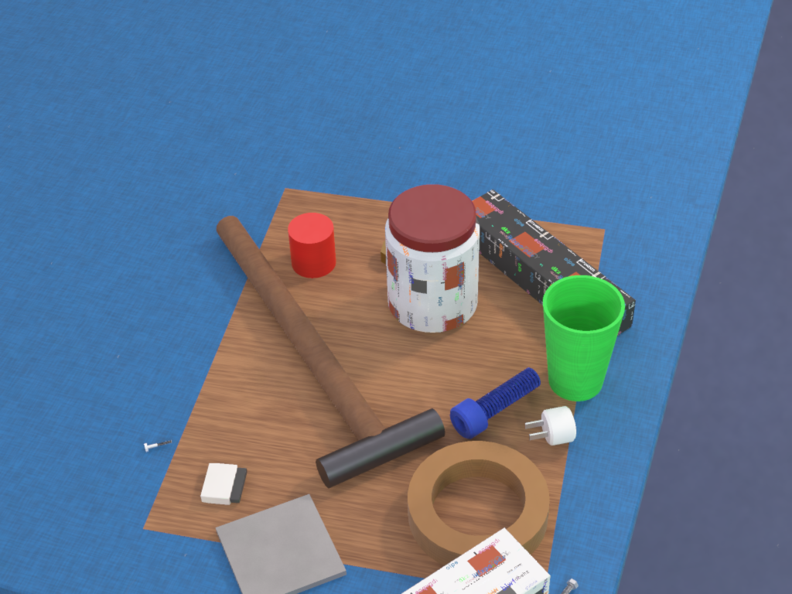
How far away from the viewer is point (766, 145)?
2.537 m

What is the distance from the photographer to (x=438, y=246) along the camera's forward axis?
1.194 meters

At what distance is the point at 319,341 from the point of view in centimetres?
123.8

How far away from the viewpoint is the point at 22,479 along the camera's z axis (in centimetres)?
116.7

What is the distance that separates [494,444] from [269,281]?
0.922ft

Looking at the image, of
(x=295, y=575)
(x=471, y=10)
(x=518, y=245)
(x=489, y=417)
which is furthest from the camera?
(x=471, y=10)

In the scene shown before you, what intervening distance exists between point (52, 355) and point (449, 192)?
15.51 inches

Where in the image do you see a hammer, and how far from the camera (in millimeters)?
(329, 373), 1209 millimeters

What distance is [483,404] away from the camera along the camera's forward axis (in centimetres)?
118.2

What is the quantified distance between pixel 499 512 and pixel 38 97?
0.751 m

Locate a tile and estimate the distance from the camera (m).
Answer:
(281, 549), 1.104 m

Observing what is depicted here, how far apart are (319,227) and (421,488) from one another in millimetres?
307

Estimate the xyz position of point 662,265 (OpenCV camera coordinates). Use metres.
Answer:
(0.257, -0.030, 1.330)

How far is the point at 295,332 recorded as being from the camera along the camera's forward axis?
1.248 m

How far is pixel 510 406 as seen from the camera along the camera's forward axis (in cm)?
121.1

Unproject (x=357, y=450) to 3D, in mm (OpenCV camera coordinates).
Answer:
(-32, 128, 1147)

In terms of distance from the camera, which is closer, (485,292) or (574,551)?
(574,551)

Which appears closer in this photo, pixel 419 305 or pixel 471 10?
pixel 419 305

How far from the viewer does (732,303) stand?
2.257 meters
